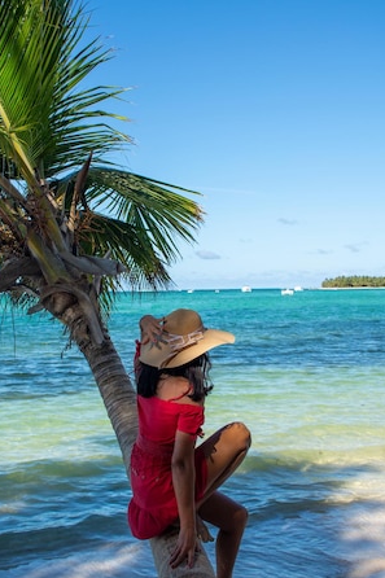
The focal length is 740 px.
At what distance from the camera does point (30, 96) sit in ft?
16.8

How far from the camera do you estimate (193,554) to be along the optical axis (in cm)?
293

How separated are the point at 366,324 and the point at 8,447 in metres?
35.1

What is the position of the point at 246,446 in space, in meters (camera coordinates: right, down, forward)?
(0.24, 0.71, 3.34)

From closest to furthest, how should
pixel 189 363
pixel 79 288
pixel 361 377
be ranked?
pixel 189 363, pixel 79 288, pixel 361 377

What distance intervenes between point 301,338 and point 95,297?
27.5 metres

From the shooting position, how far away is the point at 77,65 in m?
5.86

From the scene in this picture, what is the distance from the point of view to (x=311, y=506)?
7243mm

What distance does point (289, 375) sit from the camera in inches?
725

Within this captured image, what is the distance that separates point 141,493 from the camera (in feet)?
10.5

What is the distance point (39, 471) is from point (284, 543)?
379cm

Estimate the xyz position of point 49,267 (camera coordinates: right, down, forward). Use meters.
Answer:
(-0.92, -0.14, 4.76)

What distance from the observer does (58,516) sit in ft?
23.2

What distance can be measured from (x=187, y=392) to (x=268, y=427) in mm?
8855

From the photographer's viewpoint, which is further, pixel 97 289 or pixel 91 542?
pixel 91 542

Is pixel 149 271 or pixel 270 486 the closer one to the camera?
pixel 149 271

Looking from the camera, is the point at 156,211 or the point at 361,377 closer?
the point at 156,211

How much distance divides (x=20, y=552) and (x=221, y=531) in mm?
3008

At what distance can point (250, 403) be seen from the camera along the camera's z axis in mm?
14037

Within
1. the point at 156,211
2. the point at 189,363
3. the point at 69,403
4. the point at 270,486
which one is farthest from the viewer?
the point at 69,403

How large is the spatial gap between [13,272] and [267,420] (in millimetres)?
8194

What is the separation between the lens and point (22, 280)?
5.19 meters

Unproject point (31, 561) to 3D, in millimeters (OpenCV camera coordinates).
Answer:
(-1277, 2168, 5838)
